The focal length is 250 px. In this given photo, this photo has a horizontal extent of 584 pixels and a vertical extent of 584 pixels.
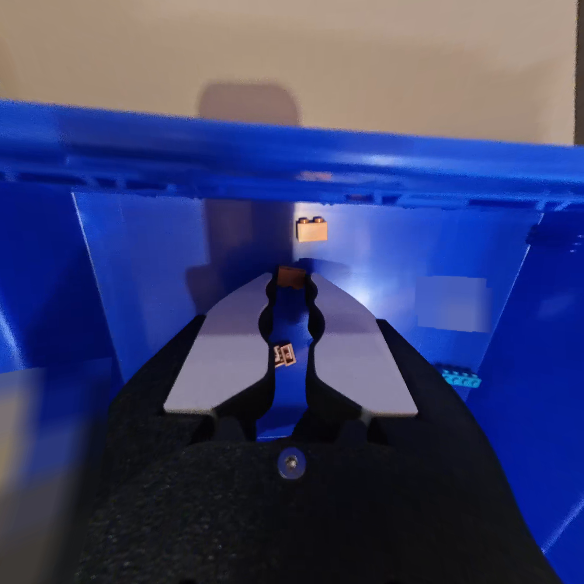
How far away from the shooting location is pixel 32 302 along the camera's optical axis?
0.348ft

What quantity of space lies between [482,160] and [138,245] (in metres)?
0.149

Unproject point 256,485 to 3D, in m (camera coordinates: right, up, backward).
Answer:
(-0.007, -0.037, -0.047)

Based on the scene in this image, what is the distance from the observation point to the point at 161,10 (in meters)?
0.102

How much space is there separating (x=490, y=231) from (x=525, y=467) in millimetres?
154

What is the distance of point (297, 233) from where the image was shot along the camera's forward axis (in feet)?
0.451

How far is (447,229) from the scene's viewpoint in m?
0.145

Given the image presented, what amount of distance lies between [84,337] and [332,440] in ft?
0.538

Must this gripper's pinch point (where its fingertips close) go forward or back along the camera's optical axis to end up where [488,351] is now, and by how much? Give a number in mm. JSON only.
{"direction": "forward", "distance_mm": 37}

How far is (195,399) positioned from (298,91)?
13.7 centimetres

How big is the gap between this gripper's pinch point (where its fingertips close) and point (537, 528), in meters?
0.217

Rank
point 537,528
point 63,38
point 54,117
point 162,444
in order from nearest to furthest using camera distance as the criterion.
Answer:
point 54,117 → point 162,444 → point 63,38 → point 537,528

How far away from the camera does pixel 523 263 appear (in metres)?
0.156

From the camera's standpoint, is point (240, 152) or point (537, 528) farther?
point (537, 528)

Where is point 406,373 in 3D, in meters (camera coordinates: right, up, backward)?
(0.035, -0.025, -0.074)

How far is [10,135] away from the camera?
3.4cm

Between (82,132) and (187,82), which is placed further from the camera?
(187,82)

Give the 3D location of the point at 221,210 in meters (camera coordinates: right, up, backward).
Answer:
(-0.038, 0.044, -0.131)

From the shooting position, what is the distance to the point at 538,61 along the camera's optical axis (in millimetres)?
119

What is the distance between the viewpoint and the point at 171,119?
33 mm

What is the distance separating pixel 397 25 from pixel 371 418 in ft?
0.529

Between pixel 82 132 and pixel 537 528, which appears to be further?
pixel 537 528

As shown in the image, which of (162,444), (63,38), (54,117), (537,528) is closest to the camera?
(54,117)

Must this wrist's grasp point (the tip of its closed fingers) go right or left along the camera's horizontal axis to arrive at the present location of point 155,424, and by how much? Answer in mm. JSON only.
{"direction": "left", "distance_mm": 33}

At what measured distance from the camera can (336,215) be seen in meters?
0.136

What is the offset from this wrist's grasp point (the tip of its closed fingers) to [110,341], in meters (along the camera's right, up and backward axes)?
(-0.113, -0.039, -0.009)

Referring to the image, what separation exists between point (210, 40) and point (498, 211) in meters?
0.172
